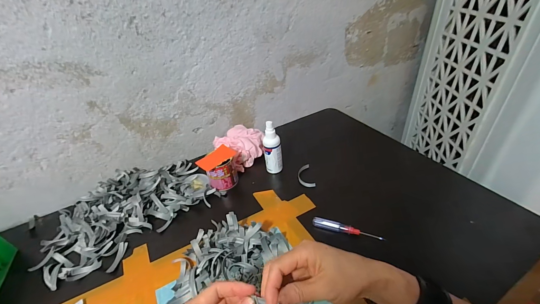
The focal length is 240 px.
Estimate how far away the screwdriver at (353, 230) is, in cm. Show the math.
Edge pixels: (312, 220), (385, 239)
Real size parallel to the image plane ≈ 13.4 cm
Size in pixels = √((385 − 312)² + (239 − 220)²) = 75 px
Distance = focal length × real size ÷ size in pixels = 240 × 13.4 ÷ 75 = 42.9 cm
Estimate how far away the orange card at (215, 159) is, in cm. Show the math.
Edge pixels: (201, 168), (231, 148)
Real size parallel to the image plane ≈ 7.9 cm
Size in pixels = √((231 − 201)² + (168 − 148)²) = 36 px
Distance = focal length × real size ÷ size in pixels = 240 × 7.9 ÷ 36 = 52.7 cm
